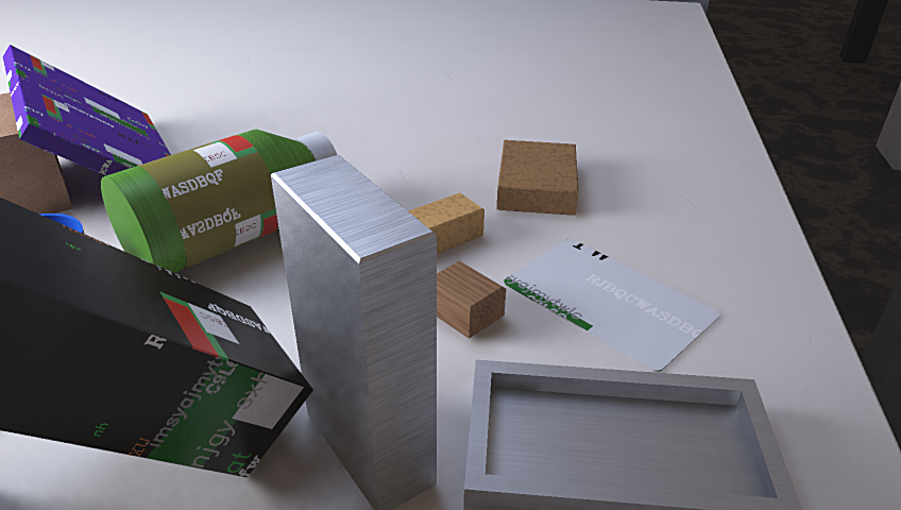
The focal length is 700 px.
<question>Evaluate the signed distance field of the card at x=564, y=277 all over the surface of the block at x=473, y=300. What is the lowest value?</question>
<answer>0.7 inches.</answer>
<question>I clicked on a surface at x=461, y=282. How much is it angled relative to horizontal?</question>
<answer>0 deg.</answer>
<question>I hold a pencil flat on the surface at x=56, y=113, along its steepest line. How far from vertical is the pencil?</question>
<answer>48 deg.</answer>
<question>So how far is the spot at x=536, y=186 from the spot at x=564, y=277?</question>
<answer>2.6 inches.</answer>
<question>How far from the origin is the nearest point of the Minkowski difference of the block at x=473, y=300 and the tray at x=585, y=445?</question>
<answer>1.1 inches.</answer>
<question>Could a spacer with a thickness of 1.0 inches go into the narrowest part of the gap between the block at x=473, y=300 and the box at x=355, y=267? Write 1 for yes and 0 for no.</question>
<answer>1</answer>
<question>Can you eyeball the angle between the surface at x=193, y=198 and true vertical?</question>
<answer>38 deg.</answer>
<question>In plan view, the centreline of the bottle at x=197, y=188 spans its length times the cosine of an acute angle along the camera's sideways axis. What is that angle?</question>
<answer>43 deg.</answer>
